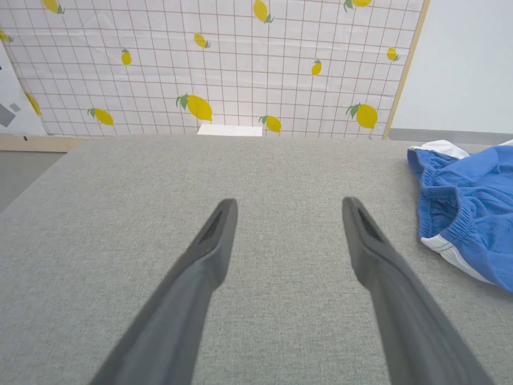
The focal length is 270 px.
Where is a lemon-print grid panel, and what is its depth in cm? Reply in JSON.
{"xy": [214, 66], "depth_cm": 85.0}
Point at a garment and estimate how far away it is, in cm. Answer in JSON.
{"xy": [511, 220], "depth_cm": 28.0}
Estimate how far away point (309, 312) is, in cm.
22.2
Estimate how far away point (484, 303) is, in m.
0.232
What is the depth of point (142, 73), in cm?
85.3
